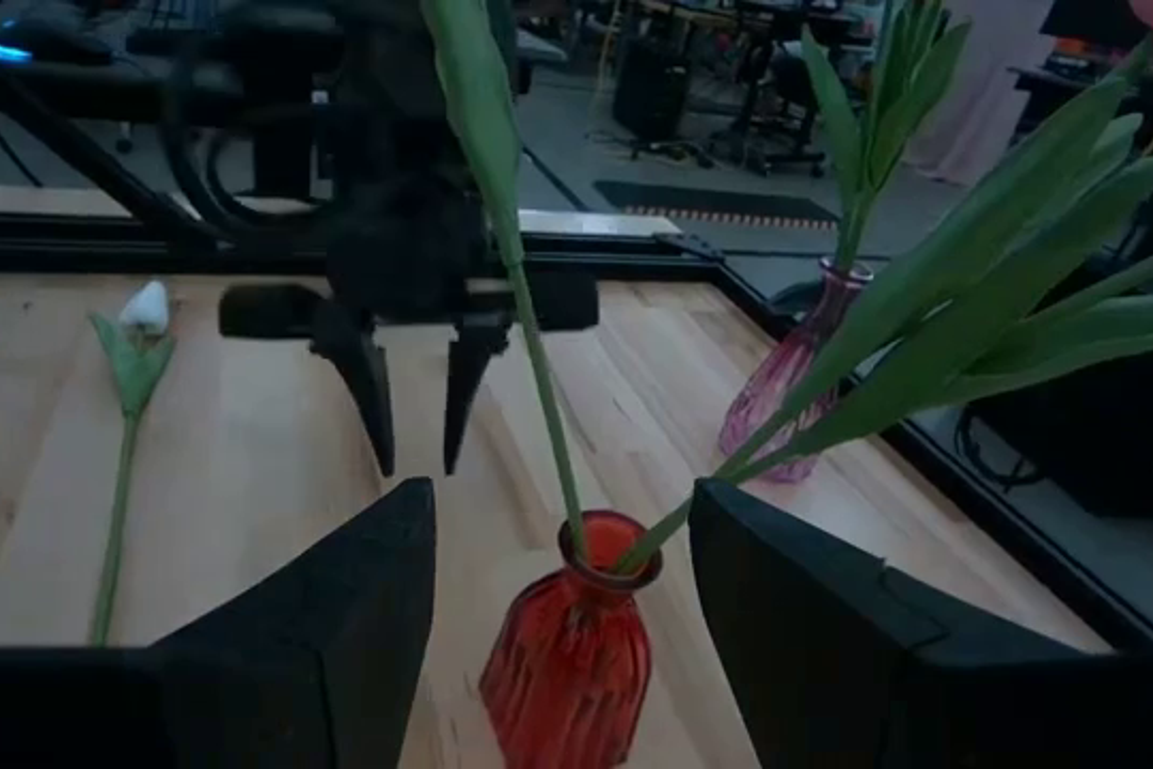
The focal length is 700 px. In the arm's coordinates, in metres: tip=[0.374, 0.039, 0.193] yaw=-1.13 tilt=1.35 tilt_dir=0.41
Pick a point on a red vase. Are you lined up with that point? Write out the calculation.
Red vase: pixel (575, 654)
Spot straight below the gripper: below the picture
Gap right in the picture ≈ 0.028 m
Gap up in the picture ≈ 0.067 m
Picture right, in the arm's axes = (cos(yaw), sin(yaw)) = (cos(-1.13), sin(-1.13)) = (0.427, -0.904)
Picture up, in the arm's axes = (-sin(yaw), cos(yaw)) = (0.904, 0.427)
Move = gap right × picture right + gap up × picture up = 0.028 × (0.427, -0.904) + 0.067 × (0.904, 0.427) = (0.073, 0.003) m
New position = tip + move = (0.374, 0.039) + (0.073, 0.003) = (0.447, 0.042) m
Length of the move = √(0.073² + 0.003²) = 0.073 m
Lined up (within 0.02 m)? 0.073 ≥ 0.02, so no
